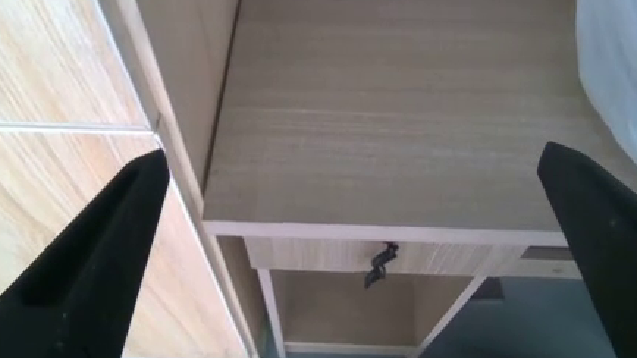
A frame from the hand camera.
**Please report the distance between the lens and the spot at (366,342).**
roughly 970 mm

**Please report the distance between the lens and the spot at (40,131).**
roughly 346 mm

**Please report the distance between the lens and the spot at (416,172).**
roughly 468 mm

**Please report the distance between the lens and the spot at (16,349).**
roughly 72 mm

**Please report the distance between the lens and the spot at (78,72).**
roughly 295 mm

**Please report the distance between the lens and the spot at (159,31).**
roughly 316 mm

**What's the camera depth reading for the spot at (2,338)?**
roughly 73 mm

**Please determine how far apart the spot at (40,131) and the spot at (78,72) are.**
roughly 81 mm

